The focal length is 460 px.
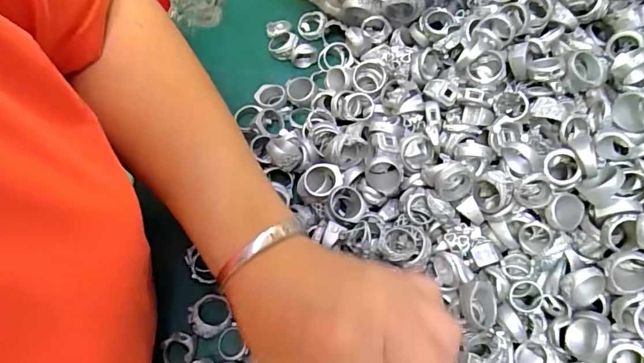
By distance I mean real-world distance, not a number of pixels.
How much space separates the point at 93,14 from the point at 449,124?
0.751 ft

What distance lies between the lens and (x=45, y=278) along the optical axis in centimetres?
17.1

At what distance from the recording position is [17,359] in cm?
16.2

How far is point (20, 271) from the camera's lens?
6.39 inches

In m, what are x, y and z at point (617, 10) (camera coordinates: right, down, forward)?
(0.212, -0.123, 0.328)

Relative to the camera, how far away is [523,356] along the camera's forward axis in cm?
28.0

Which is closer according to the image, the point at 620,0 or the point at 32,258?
the point at 32,258

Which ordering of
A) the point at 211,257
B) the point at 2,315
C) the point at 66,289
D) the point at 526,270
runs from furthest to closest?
the point at 526,270
the point at 211,257
the point at 66,289
the point at 2,315

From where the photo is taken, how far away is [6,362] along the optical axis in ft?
0.52

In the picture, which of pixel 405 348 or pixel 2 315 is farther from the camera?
pixel 405 348

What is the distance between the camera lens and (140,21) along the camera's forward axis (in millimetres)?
258

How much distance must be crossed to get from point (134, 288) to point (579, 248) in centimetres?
27.0

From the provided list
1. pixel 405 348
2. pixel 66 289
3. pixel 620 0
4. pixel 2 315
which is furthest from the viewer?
pixel 620 0

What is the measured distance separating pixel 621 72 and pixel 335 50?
8.26 inches

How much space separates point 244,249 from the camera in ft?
0.76

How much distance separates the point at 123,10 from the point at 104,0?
0.02 m

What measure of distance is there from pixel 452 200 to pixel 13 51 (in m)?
0.25

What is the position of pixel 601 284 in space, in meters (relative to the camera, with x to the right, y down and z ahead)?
(0.174, 0.064, 0.284)

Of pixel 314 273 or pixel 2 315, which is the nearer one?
pixel 2 315

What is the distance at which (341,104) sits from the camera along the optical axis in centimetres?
34.8

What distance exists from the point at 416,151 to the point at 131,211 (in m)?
0.18

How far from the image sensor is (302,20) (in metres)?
0.41

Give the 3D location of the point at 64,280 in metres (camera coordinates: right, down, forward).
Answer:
(-0.101, 0.039, 0.179)
